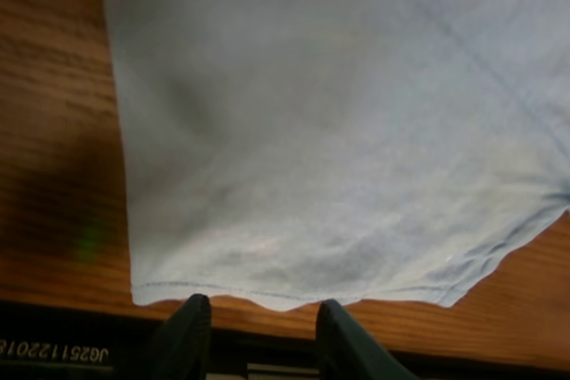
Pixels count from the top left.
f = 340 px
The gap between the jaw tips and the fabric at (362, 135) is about 7.2 centimeters.
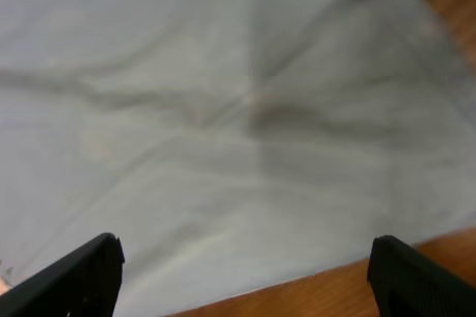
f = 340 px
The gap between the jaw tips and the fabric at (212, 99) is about 11.8 centimeters.
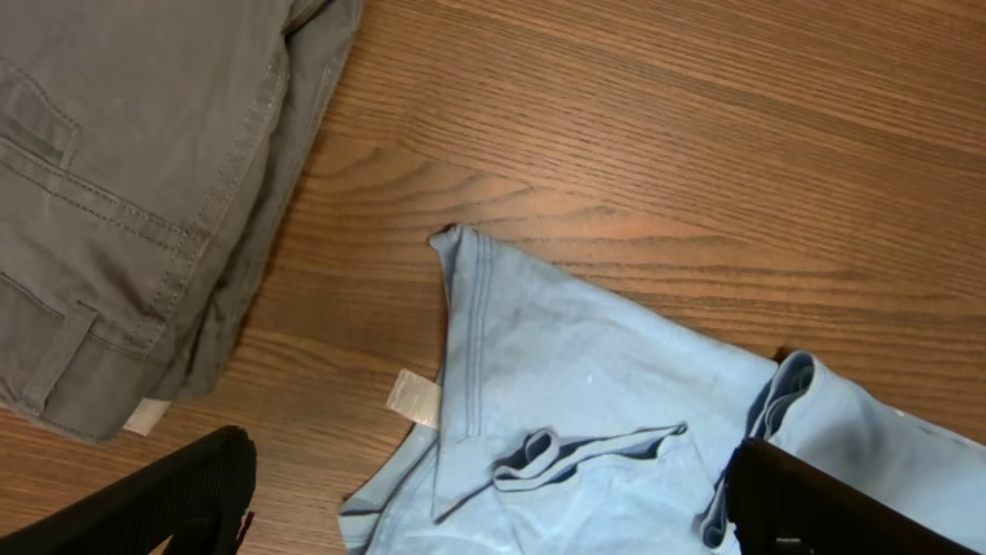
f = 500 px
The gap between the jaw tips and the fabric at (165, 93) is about 19.6 centimeters.
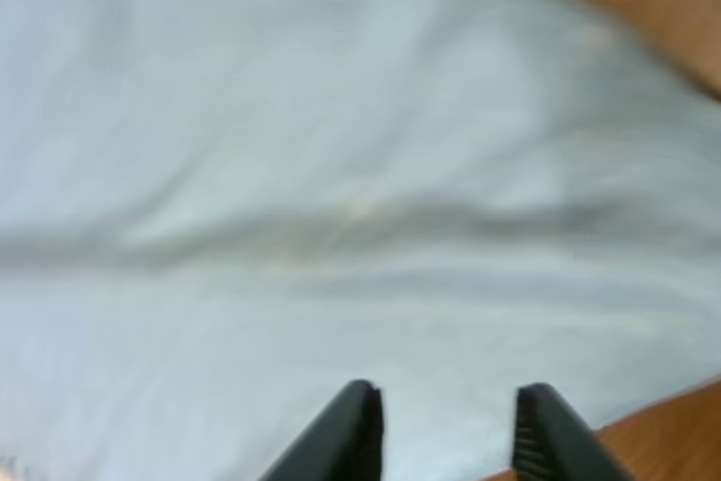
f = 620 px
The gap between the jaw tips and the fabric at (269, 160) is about 13.1 centimeters.
